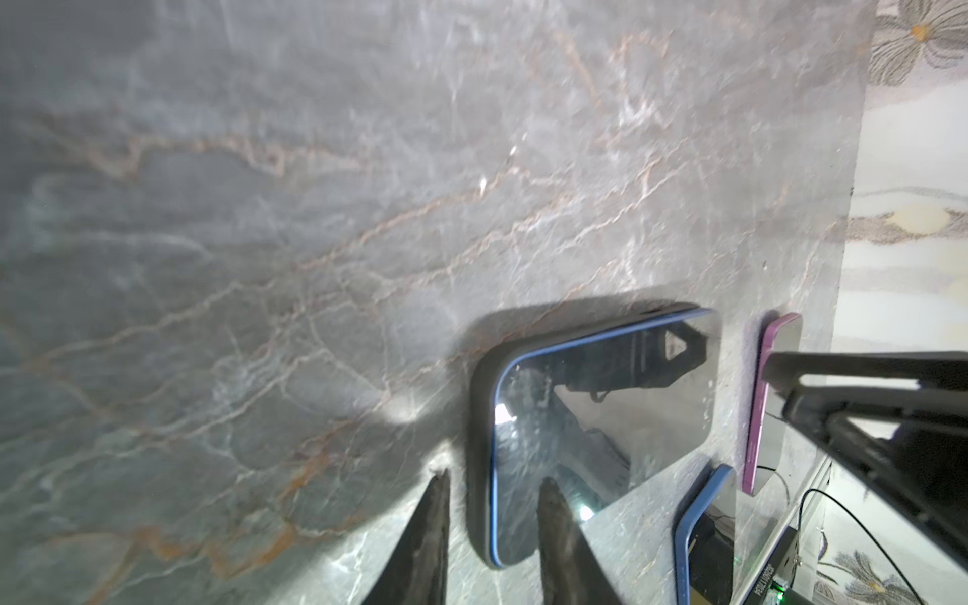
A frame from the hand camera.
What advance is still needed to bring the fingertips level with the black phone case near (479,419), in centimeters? 1.8 centimeters
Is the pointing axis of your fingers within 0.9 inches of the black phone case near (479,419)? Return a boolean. True
